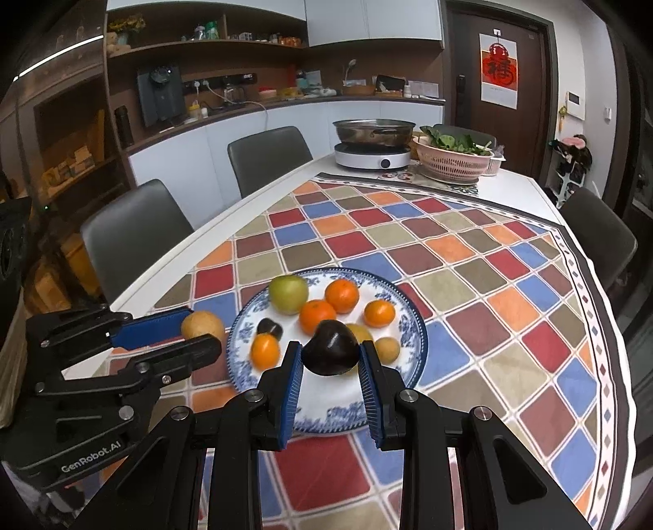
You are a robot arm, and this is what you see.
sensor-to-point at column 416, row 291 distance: 12.6 in
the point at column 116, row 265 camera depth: 23.4 in
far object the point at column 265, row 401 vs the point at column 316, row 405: the point at column 316, row 405
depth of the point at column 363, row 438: 7.4 in
